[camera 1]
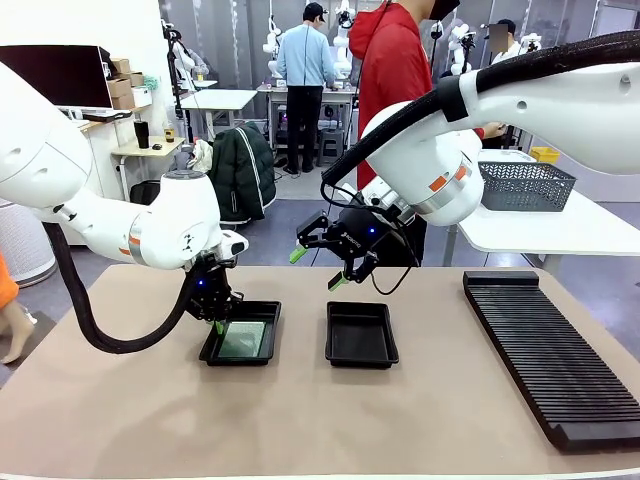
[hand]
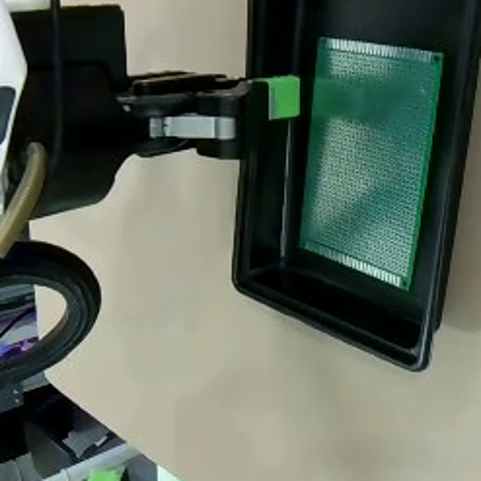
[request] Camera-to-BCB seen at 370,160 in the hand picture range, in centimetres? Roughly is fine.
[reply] The depth is 35cm.
